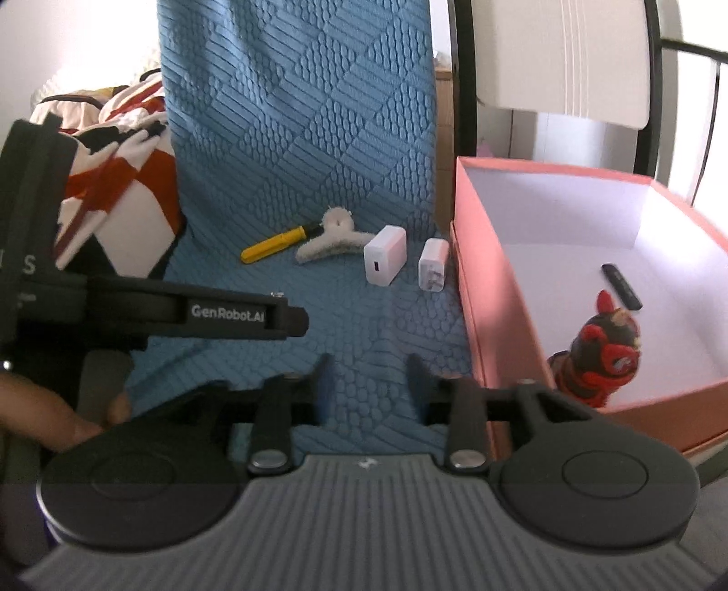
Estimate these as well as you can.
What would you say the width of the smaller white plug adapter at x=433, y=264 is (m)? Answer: 0.03 m.
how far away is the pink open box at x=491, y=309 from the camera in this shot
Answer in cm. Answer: 22 cm.
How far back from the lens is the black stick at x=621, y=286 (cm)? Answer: 32 cm.
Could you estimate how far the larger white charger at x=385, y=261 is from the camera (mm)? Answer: 367 mm.
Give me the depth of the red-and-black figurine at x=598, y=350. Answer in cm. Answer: 18 cm.
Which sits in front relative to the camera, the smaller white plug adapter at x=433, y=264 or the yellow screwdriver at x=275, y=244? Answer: The smaller white plug adapter.
